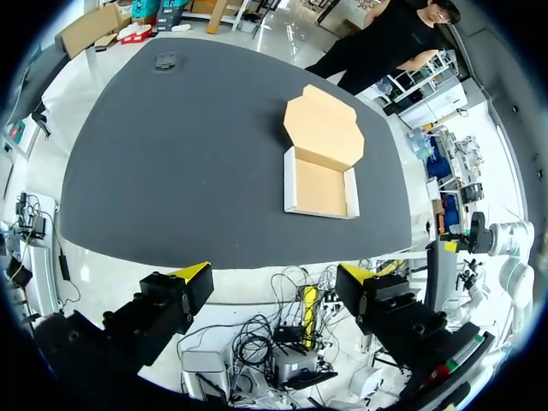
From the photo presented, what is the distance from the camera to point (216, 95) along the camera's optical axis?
1.248 feet

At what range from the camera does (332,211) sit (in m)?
0.440

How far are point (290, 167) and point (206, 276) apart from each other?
0.317 m

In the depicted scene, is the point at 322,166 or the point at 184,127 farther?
the point at 322,166

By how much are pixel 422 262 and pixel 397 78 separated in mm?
3259

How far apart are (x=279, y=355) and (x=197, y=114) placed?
1.203 m

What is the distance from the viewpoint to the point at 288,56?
181.7cm

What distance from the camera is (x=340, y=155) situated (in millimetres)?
437

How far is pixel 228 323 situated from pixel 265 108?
104.1 centimetres

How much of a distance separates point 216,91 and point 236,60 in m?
0.182

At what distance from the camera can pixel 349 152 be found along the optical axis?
1.474 feet

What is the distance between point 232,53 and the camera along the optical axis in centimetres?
44.3

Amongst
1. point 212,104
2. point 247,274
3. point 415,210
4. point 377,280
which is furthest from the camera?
point 415,210

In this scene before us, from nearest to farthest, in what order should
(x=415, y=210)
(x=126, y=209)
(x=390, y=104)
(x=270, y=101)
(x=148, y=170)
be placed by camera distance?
(x=126, y=209), (x=148, y=170), (x=270, y=101), (x=415, y=210), (x=390, y=104)

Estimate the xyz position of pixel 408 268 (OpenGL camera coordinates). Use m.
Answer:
(1.746, -0.885, -1.775)

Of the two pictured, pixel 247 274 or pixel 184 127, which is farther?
pixel 247 274

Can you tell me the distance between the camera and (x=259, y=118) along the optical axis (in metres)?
0.416

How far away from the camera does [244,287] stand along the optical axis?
3.271 ft

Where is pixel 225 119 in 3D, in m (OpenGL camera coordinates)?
(-0.115, 0.188, -0.375)

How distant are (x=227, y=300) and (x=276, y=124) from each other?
3.190 feet

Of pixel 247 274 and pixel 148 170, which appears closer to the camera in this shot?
pixel 148 170

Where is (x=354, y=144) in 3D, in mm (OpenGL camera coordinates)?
(219, 159, -454)

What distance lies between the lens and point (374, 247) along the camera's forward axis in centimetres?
49.1
